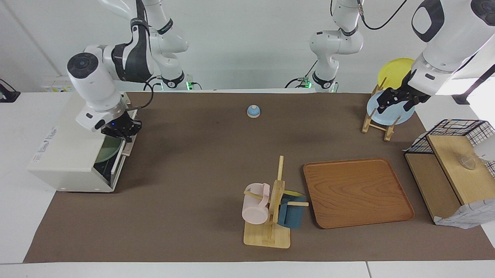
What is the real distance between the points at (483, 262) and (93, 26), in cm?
226.2
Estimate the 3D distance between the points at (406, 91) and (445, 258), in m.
0.603
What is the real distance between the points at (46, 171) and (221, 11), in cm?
127.3
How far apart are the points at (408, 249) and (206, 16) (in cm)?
159.3
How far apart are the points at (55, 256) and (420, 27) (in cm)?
124.5
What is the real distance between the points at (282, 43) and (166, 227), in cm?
142.4
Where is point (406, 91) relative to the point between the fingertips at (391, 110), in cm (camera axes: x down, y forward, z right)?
-3.8, -11.3, -2.9
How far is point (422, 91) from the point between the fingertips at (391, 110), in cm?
20.5
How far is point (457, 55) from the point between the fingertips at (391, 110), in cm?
26.8
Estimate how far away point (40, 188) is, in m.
0.917
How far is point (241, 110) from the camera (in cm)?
117.4
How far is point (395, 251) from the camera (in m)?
0.808
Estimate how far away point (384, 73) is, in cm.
113.6
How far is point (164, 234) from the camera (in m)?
0.831
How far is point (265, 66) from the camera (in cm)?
186.5
